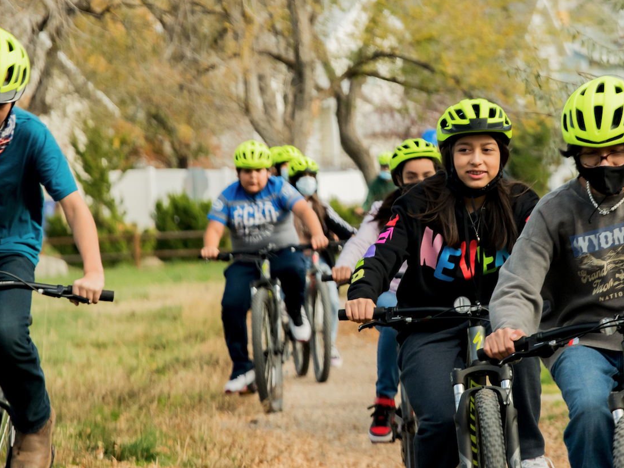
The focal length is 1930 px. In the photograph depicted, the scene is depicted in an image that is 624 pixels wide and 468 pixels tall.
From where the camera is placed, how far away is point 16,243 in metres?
8.85

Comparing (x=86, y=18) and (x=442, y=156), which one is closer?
(x=442, y=156)

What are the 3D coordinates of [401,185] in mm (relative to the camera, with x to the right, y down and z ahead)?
(639, -346, 13734)

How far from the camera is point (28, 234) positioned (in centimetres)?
902

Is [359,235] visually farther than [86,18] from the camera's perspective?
No

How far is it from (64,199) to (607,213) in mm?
2547

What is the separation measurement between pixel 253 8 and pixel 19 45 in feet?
60.7

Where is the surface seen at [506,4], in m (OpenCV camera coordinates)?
(3.65, -4.29, 36.11)

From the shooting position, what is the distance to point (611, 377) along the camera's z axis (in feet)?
24.8

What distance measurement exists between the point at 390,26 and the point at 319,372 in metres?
16.8

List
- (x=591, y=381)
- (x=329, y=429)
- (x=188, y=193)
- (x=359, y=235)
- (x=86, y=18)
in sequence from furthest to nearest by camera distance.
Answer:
(x=188, y=193) → (x=86, y=18) → (x=329, y=429) → (x=359, y=235) → (x=591, y=381)

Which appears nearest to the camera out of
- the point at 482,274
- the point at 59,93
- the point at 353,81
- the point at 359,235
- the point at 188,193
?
the point at 482,274

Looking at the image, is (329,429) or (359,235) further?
(329,429)

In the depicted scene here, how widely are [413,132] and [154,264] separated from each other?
19.7 m

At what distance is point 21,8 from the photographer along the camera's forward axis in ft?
74.9

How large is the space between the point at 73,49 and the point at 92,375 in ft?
49.4

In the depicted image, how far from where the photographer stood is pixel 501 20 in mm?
36826

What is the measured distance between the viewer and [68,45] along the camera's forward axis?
3148cm

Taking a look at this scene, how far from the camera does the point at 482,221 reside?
29.0 feet

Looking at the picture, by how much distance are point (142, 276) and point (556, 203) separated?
37585 mm

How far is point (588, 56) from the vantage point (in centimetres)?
1960

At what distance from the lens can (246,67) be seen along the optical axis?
30.7 m

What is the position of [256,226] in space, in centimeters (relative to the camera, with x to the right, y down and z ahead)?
(-49, -7, 1723)
